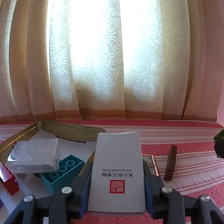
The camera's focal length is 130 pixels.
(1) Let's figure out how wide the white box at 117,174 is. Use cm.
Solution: Approx. 4.0 centimeters.
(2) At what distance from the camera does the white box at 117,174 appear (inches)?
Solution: Approx. 3.8 inches.
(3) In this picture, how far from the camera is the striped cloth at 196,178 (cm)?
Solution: Approx. 22.2 centimeters.
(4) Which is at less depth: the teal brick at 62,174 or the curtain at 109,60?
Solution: The teal brick.
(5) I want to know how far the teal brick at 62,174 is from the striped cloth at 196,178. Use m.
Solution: Approx. 0.247 meters.
